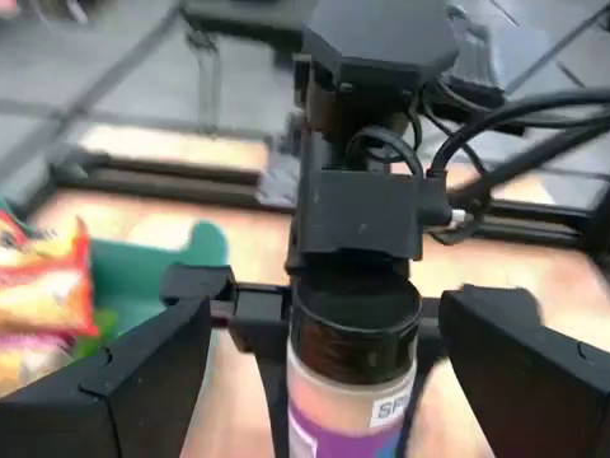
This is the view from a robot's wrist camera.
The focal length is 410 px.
Against the purple label as a reference, what is the depth of the orange food packet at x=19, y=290 relative to the camera? Answer farther or closer.
Answer: farther
Toward which side of the frame must the purple label be moved to get to the orange food packet? Say left or right.
Answer: left
The purple label is the goal: which vertical direction on screen gets the orange food packet there?
Answer: down
